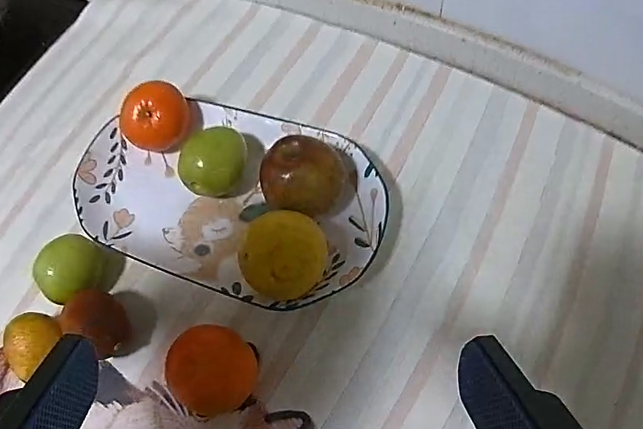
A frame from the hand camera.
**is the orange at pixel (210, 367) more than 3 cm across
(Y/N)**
Y

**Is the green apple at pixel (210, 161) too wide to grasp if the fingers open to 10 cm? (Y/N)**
N

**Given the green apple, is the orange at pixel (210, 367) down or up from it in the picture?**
down

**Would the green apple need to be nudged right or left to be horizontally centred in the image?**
right

